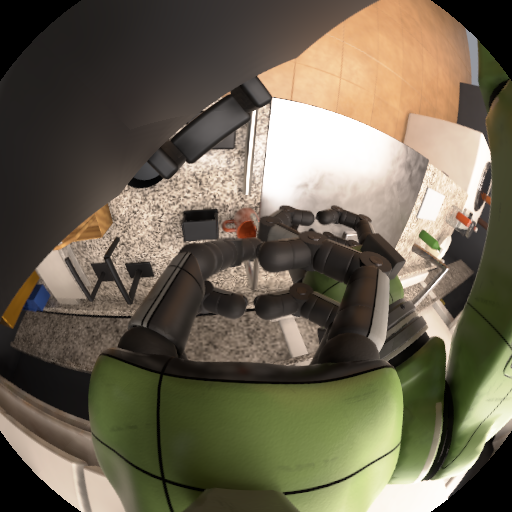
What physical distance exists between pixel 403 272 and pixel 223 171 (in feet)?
3.901

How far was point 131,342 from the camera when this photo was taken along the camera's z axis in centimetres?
3.9

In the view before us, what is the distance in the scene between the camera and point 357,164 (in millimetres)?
493

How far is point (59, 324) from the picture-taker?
575 millimetres

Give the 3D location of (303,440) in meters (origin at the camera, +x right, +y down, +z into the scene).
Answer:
(0.007, 0.029, 0.018)

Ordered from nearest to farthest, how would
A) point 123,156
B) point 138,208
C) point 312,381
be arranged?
1. point 312,381
2. point 123,156
3. point 138,208

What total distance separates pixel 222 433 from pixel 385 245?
0.424ft

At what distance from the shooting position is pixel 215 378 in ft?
0.097

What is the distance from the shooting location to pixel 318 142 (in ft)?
1.423

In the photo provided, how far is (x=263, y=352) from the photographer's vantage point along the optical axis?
707 millimetres

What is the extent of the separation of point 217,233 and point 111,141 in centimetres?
43.9

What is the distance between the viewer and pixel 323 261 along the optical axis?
8.5cm

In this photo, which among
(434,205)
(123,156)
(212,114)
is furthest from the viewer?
(434,205)

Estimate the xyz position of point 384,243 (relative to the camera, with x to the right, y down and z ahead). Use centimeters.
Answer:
(8.7, -0.8, 10.6)

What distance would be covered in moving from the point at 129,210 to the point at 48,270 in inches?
19.32

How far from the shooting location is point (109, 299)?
618mm

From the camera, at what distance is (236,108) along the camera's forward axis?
168 mm

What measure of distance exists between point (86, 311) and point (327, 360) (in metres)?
0.924

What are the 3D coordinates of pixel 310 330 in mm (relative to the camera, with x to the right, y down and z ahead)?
(256, 350, 806)

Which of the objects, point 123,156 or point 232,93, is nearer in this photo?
point 123,156

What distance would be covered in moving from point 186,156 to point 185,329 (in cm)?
20.9

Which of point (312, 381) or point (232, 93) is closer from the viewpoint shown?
point (312, 381)

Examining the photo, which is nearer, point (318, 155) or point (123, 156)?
point (123, 156)
